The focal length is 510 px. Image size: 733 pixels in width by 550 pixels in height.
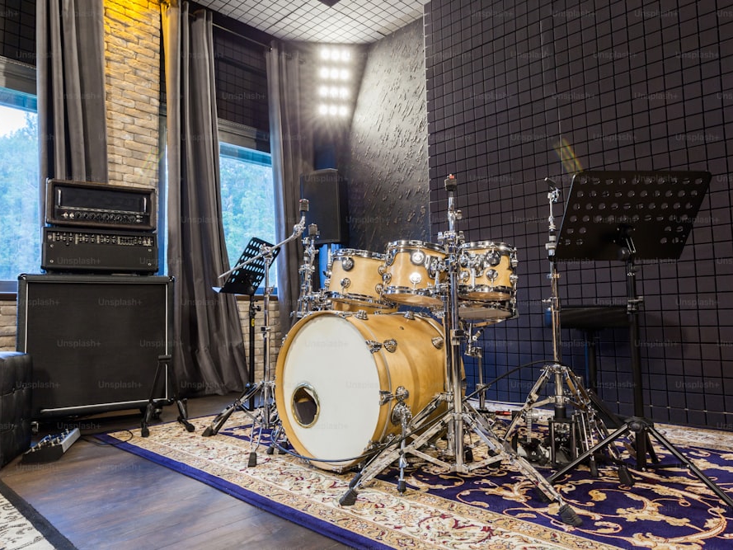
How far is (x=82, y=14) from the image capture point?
421 centimetres

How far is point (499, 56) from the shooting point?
434 cm

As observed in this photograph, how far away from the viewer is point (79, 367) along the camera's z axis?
10.6ft

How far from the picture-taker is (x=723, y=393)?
3165mm

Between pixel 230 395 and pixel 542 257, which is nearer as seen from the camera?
pixel 542 257

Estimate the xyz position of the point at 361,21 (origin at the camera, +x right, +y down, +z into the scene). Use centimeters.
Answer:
(-5, -268, 538)

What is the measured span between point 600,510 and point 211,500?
4.88 ft

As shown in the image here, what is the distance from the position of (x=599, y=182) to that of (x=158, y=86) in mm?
4296

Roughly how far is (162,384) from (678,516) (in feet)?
9.91

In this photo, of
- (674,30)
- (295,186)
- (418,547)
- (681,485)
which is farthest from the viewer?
(295,186)

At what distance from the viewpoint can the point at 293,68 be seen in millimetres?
5881

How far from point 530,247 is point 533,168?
2.10 ft

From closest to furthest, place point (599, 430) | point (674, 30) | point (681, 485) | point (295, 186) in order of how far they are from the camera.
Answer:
point (681, 485) → point (599, 430) → point (674, 30) → point (295, 186)

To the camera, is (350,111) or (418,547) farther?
(350,111)

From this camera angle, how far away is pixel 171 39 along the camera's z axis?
4.79m

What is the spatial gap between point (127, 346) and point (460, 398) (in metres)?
2.35

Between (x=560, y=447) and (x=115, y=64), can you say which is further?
(x=115, y=64)

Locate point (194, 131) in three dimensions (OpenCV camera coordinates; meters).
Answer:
(-1.67, -1.39, 4.96)

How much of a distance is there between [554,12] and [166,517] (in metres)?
4.27

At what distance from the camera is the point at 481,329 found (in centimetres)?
351

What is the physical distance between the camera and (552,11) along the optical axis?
13.2 feet

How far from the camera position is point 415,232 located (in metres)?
5.10

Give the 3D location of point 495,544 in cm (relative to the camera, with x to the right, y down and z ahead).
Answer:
(40, 83, 157)
